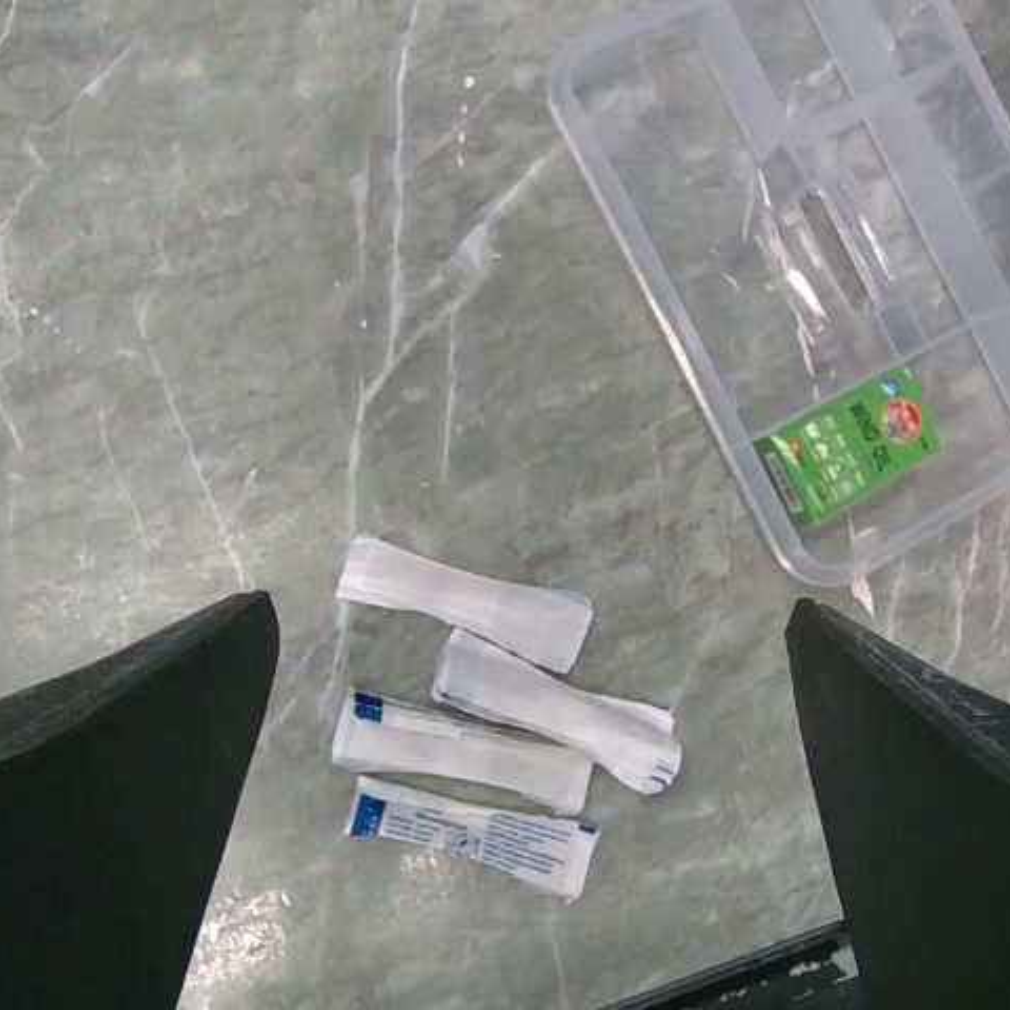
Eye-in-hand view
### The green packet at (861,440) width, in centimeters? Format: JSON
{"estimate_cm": 3.5}

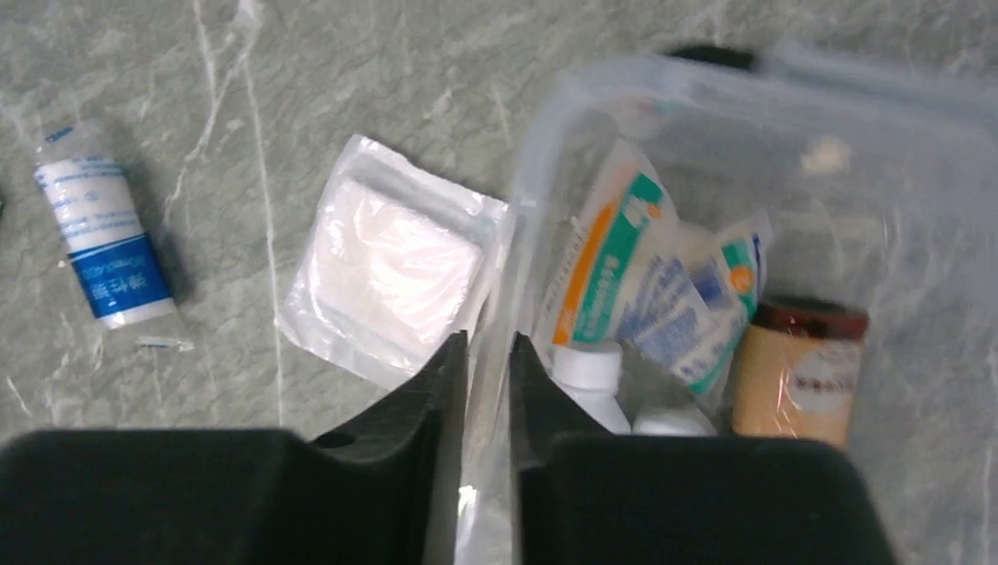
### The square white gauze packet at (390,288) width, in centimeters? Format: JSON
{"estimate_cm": 8.6}

